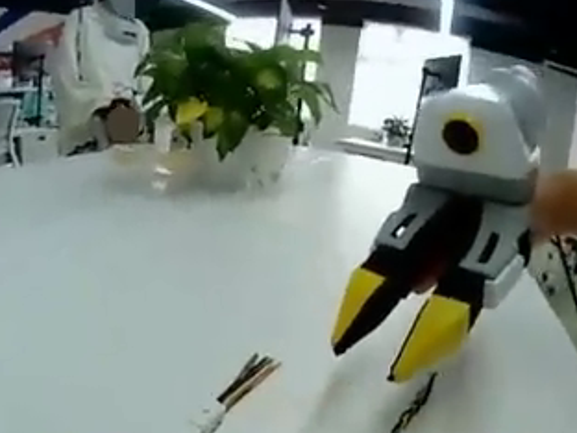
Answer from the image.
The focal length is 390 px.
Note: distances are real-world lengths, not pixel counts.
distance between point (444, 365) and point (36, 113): 455.3 centimeters.
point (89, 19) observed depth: 124.6 centimeters.
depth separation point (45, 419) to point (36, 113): 338.8 centimeters.
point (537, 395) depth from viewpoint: 22.3 centimeters.
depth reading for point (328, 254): 45.5 centimeters.
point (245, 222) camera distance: 54.6 centimeters.
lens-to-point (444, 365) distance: 25.6 centimeters.
